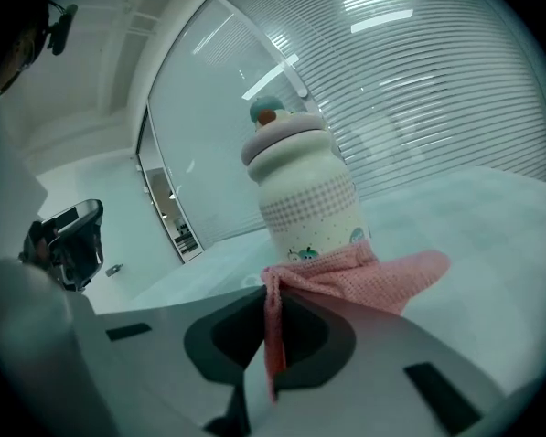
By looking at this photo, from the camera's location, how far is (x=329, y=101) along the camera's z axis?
1.060ft

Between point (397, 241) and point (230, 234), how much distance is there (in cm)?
78.2

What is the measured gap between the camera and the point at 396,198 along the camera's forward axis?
0.272 metres

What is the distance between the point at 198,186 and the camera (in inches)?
31.10

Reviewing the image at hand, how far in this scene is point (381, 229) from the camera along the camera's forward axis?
201 millimetres

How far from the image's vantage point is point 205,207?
834 millimetres

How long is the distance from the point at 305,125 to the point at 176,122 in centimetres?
108.0

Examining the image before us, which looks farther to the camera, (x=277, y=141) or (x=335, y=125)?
(x=335, y=125)

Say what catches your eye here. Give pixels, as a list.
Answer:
- pink cloth [364, 275]

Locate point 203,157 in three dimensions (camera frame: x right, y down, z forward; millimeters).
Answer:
(-383, -334, 675)

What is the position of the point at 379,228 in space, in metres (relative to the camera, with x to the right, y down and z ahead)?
(0.190, 0.018, 0.210)

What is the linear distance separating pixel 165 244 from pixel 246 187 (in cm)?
166.3

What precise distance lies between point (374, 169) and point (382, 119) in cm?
15.2

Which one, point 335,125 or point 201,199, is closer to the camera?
point 335,125

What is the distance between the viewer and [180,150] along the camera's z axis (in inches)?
29.90

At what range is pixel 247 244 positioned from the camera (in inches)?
20.77

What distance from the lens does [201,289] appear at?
0.981ft

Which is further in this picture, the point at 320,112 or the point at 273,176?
the point at 320,112
